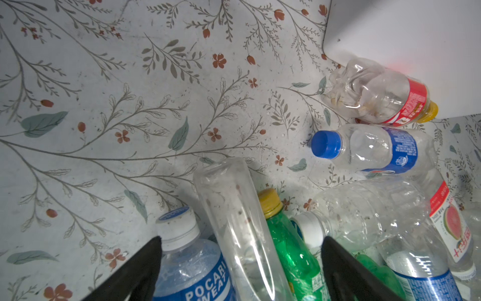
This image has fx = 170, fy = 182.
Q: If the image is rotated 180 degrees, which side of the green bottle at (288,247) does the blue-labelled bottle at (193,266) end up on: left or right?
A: right
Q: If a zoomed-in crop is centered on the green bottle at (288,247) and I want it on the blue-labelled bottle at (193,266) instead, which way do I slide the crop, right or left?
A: left
